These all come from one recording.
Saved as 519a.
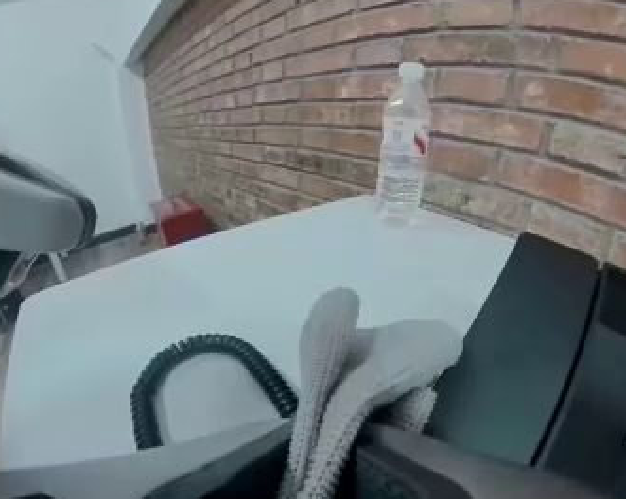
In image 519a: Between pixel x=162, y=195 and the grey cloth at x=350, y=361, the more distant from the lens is pixel x=162, y=195.
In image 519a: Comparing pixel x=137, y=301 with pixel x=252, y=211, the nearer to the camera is pixel x=137, y=301.
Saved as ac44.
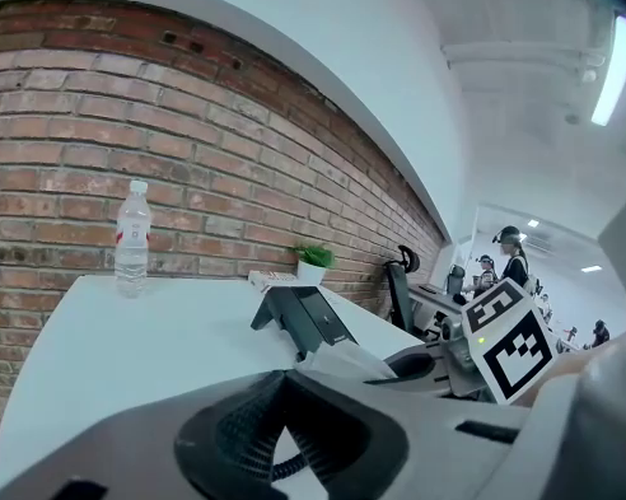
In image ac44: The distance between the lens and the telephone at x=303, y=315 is twenty-nine centimetres.
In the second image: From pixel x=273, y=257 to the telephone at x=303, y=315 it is forty centimetres.
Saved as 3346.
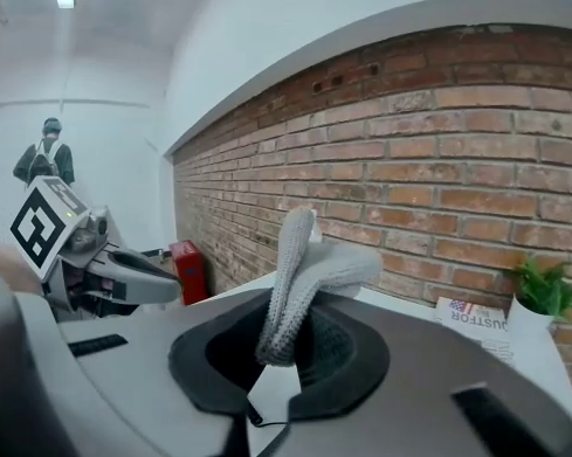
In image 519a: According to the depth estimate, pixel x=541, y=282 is twelve centimetres from the camera.
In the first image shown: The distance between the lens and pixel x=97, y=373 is seventeen centimetres.
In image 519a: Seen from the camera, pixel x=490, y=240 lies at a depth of thirty-eight centimetres.
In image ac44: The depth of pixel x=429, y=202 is one hundred thirty-six centimetres.
